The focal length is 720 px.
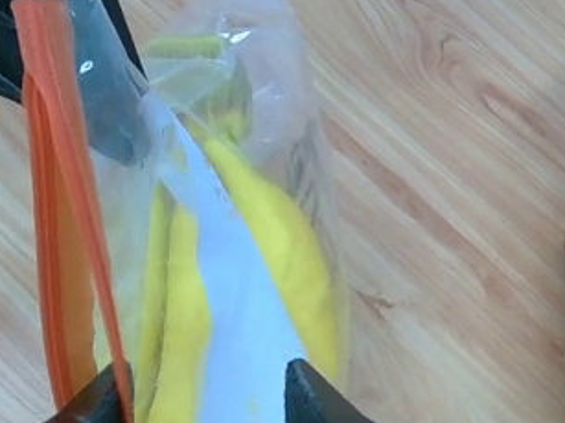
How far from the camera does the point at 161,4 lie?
0.466m

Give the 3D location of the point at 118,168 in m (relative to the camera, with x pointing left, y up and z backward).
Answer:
(0.033, 0.009, -0.142)

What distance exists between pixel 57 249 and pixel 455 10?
0.432 meters

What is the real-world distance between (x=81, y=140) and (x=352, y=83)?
14.43 inches

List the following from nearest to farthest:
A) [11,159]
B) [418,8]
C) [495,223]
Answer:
[11,159] → [495,223] → [418,8]

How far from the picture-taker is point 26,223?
0.402 meters

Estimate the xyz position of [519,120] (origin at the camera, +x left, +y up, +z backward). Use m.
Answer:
(-0.150, 0.057, -0.477)

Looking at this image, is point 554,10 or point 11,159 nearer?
point 11,159

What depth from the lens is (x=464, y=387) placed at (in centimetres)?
41.0

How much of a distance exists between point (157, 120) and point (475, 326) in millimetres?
319

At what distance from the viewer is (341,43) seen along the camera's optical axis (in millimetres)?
477

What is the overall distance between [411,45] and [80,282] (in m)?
0.399

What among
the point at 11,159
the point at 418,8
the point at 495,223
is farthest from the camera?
the point at 418,8

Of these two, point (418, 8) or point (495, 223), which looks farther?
point (418, 8)

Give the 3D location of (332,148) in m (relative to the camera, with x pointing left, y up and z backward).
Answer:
(-0.029, 0.038, -0.449)

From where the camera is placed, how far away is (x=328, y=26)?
48.0 centimetres

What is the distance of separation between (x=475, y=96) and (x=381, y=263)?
132 millimetres

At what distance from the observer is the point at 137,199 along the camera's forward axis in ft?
0.484

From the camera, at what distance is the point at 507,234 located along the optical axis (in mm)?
447

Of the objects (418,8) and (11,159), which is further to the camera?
(418,8)

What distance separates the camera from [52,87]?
0.356ft

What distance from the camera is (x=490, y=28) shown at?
1.633ft

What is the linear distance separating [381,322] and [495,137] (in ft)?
0.476
